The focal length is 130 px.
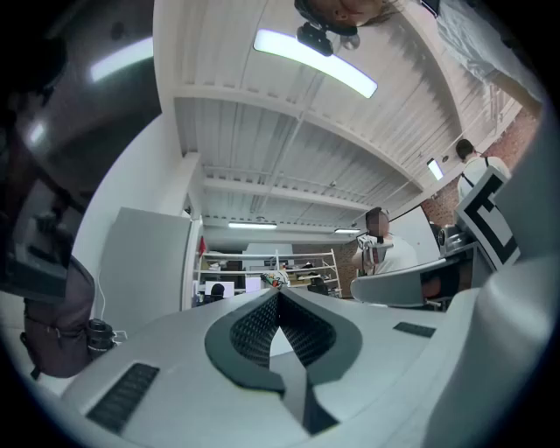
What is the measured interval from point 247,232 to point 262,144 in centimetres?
273.3

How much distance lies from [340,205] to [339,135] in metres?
2.157

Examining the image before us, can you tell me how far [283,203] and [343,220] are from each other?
261.0 cm

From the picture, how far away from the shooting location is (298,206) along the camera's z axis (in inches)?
138.66

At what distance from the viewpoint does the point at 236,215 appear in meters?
3.613

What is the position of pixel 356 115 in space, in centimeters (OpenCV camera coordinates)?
(110.3, -153.9, 141.0)

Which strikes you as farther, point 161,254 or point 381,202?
point 381,202

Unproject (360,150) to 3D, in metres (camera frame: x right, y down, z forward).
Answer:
(1.494, -1.313, 2.013)

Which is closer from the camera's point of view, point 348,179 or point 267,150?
point 267,150

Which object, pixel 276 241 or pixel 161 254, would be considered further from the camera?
pixel 276 241

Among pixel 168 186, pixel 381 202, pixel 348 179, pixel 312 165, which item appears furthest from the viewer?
pixel 381 202

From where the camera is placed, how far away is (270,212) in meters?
3.641

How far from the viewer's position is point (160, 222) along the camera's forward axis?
0.637 meters

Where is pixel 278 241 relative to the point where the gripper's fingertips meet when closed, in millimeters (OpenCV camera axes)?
(-26, 557, 4199)

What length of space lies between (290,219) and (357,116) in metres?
3.141

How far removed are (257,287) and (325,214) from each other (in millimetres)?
2896

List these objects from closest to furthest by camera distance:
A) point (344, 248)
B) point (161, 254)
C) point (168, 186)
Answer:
point (161, 254)
point (168, 186)
point (344, 248)

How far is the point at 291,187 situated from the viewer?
284.1 cm

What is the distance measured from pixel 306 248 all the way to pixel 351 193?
8.380ft

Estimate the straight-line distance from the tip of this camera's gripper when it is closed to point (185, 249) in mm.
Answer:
783

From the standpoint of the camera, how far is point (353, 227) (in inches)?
181.27

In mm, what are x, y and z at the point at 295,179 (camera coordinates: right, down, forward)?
(331, -883, 2629)

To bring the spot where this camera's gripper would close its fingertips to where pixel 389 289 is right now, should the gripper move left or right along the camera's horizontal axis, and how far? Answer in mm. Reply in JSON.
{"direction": "right", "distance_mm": 87}

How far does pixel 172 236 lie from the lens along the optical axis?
0.648 m

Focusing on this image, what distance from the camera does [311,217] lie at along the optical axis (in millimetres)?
4140

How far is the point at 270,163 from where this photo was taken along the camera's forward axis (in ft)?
7.153

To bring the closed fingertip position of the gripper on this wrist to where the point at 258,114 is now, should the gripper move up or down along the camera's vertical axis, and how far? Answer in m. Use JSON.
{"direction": "up", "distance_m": 1.455}
